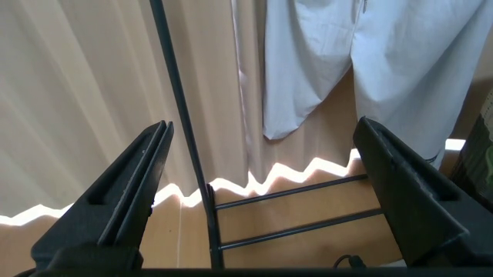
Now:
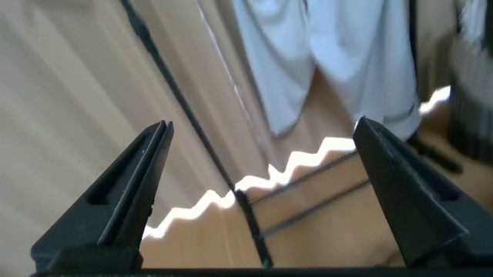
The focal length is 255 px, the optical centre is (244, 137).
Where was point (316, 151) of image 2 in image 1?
[303, 169]
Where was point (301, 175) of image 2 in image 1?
[282, 188]
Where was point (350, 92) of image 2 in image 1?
[377, 114]
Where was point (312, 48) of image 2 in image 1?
[352, 50]
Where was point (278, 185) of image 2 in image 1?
[254, 193]
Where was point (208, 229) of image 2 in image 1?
[160, 224]
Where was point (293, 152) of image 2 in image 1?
[276, 164]
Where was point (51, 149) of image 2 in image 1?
out of view
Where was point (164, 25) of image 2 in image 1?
out of view
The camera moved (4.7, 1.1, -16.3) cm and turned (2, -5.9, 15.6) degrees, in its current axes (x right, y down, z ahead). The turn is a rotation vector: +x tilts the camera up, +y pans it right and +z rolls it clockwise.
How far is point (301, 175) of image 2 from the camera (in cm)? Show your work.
In image 1: (282, 188)
Lens distortion: small
Without the rotation = (282, 188) rotated by (-2, 5.9, -15.6) degrees = (323, 182)
Parallax in x = 323 - 301 = 22 px
Pixels from centre = 323 - 244 = 79 px
Depth = (focal length * move right - pixels from centre * move ahead) / parallax = (255 * 4.7 - 79 * (-16.3)) / 22 = (1198.5 - (-1287.7)) / 22 = 2486.2 / 22 = 113.0 cm
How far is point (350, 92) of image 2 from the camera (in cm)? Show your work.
In image 1: (377, 114)
Lens distortion: small
Without the rotation = (377, 114) rotated by (-2, 5.9, -15.6) degrees = (400, 81)
Parallax in x = 400 - 350 = 50 px
Pixels from centre = 400 - 244 = 156 px
Depth = (focal length * move right - pixels from centre * move ahead) / parallax = (255 * 4.7 - 156 * (-16.3)) / 50 = (1198.5 - (-2542.8)) / 50 = 3741.3 / 50 = 74.8 cm
